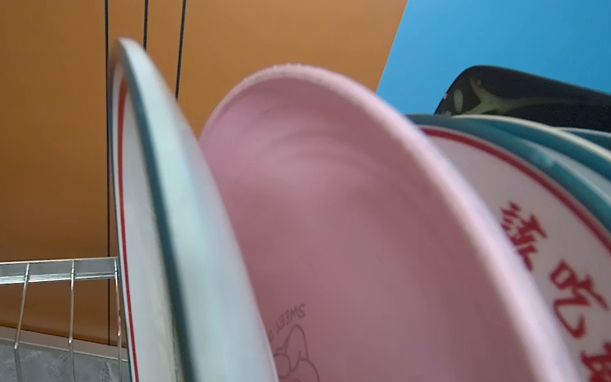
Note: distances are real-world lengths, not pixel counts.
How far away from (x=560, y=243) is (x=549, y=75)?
0.397 m

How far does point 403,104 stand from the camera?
1.407ft

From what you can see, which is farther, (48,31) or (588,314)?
(48,31)

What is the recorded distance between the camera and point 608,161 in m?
0.108

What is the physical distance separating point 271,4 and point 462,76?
221 millimetres

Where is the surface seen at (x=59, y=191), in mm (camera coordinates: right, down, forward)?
(-302, 0, 423)

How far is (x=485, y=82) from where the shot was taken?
8.16 inches

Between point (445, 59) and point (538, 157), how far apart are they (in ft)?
1.124

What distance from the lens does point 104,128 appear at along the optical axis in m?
0.399

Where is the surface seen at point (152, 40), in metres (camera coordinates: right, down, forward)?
(-0.153, -0.138, 0.370)

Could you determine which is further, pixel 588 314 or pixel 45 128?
pixel 45 128

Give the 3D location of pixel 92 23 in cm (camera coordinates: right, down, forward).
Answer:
(-20.8, -15.2, 35.7)

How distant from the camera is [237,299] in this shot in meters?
0.077

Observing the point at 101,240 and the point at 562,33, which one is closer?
the point at 562,33

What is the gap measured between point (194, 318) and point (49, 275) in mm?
175

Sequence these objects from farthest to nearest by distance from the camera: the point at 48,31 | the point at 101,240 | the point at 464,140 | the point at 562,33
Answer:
the point at 101,240 → the point at 562,33 → the point at 48,31 → the point at 464,140

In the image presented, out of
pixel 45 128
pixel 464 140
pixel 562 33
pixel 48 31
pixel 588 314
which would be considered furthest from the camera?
pixel 562 33

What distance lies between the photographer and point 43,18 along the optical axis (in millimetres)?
349

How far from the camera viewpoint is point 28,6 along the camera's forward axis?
1.125ft

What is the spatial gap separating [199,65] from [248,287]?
0.346 metres

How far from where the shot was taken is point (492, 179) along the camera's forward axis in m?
0.113

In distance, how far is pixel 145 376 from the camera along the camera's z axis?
17.1 centimetres
